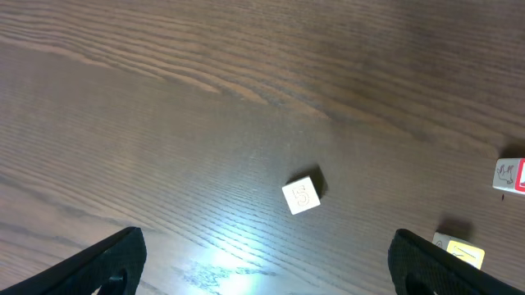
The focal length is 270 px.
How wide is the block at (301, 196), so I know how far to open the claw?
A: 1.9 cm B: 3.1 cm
B
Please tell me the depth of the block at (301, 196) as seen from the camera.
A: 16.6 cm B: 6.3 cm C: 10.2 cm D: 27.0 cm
D
